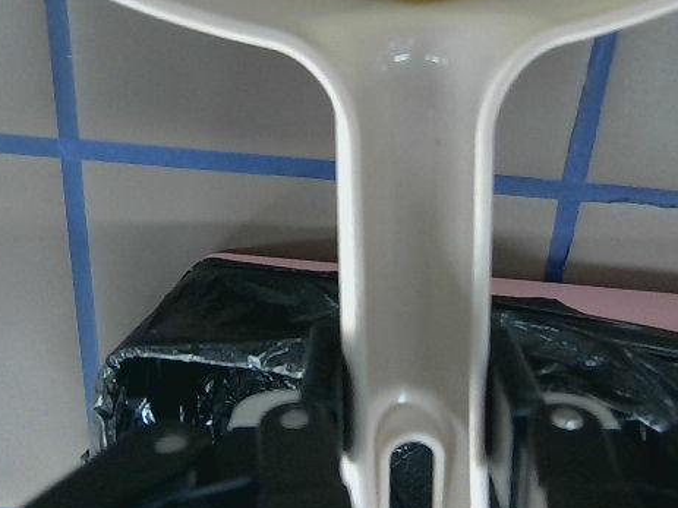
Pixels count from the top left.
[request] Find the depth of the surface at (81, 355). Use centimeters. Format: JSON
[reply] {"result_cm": 35.8}
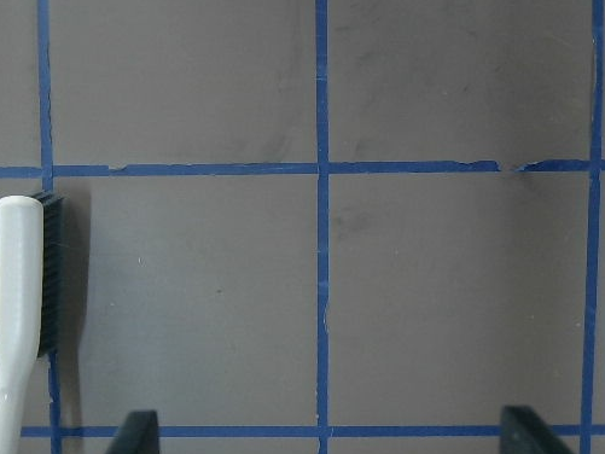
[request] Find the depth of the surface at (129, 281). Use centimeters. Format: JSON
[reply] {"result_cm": 49.9}
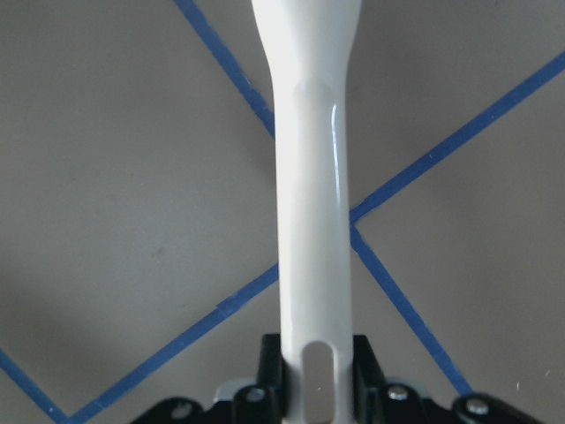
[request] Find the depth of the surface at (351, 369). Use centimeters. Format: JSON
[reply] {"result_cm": 13.8}
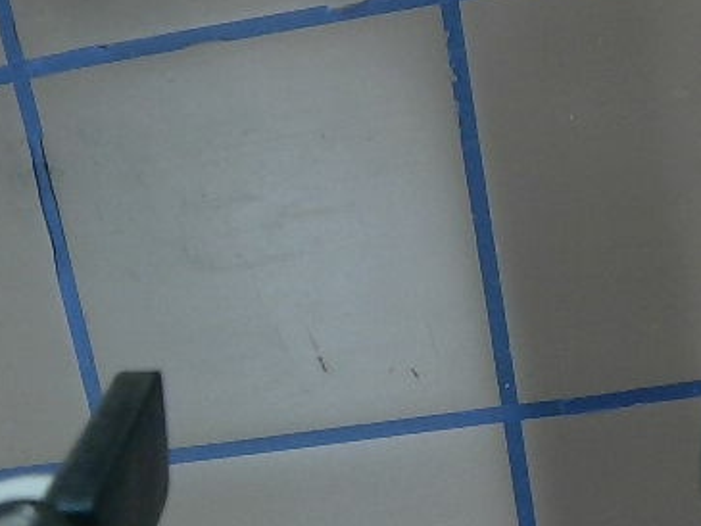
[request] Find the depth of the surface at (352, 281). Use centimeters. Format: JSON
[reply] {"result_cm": 49.0}
